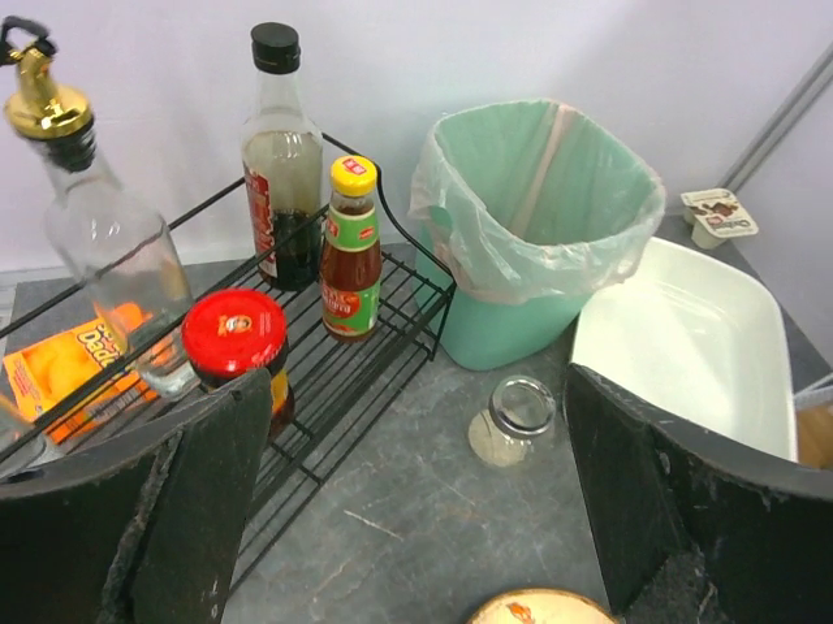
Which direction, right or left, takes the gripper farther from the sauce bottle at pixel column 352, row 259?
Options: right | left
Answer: right
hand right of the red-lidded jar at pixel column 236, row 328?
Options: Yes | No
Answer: Yes
